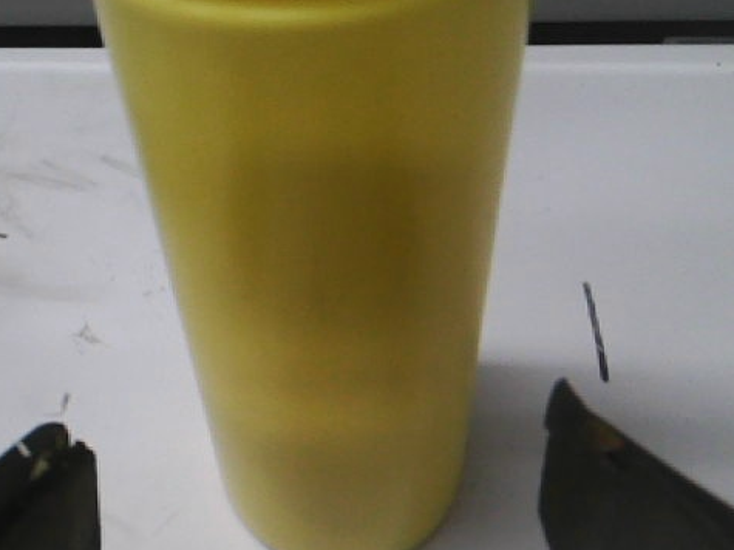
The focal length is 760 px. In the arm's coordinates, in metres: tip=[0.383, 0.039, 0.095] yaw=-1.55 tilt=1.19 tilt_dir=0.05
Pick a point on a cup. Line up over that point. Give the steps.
Cup: pixel (319, 61)
Where the gripper would land: below the image
Error right in the image ≈ 0.005 m
Error up in the image ≈ 0.015 m
Image right, in the arm's axes = (cos(yaw), sin(yaw)) = (cos(-1.55), sin(-1.55)) = (0.021, -1.000)
Image up, in the arm's axes = (-sin(yaw), cos(yaw)) = (1.000, 0.021)
Move = error right × image right + error up × image up = 0.005 × (0.021, -1.000) + 0.015 × (1.000, 0.021) = (0.015, -0.005) m
New position = tip + move = (0.383, 0.039) + (0.015, -0.005) = (0.398, 0.034) m
Distance to move = √(0.015² + (-0.005)²) = 0.016 m
Lined up before the move (within 0.02 m)? 0.016 < 0.02, so yes
